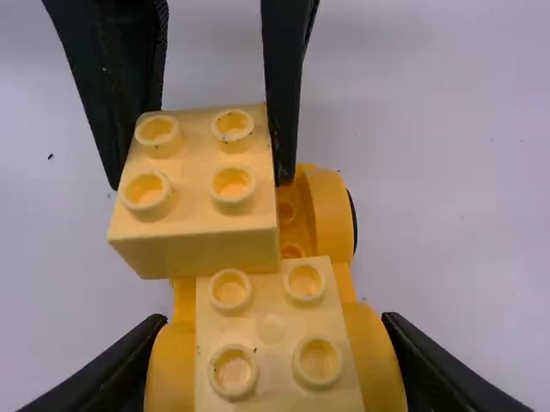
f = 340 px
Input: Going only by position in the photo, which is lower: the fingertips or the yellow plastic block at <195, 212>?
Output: The fingertips.
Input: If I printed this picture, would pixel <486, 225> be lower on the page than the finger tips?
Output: No.
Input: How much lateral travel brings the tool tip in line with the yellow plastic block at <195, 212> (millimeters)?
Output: Left: 16 mm.
